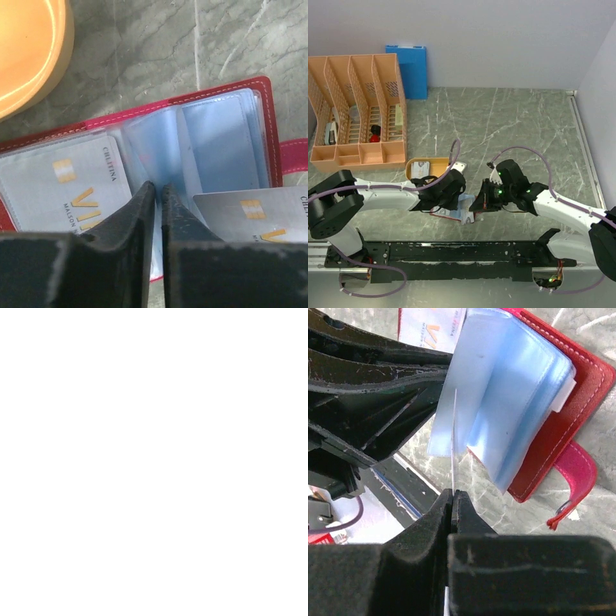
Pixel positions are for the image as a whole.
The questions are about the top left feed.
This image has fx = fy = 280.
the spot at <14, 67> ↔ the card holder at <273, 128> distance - 13.6 cm
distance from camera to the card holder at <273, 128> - 15.5 cm
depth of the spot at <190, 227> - 8.6 cm
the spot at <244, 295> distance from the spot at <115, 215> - 7.4 cm
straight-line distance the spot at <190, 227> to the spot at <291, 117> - 11.1 cm
